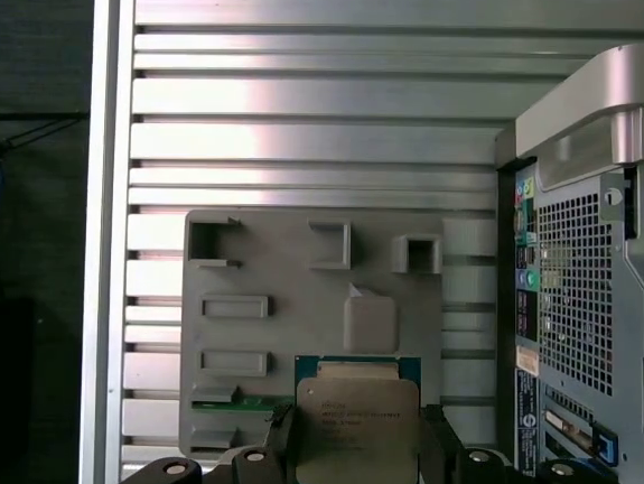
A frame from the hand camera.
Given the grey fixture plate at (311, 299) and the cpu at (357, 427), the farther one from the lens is the grey fixture plate.
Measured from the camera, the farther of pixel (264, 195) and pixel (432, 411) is pixel (264, 195).
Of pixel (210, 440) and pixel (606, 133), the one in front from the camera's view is pixel (606, 133).
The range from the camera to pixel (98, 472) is 14.9in.
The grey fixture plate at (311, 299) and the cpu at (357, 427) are 8.8in apart.
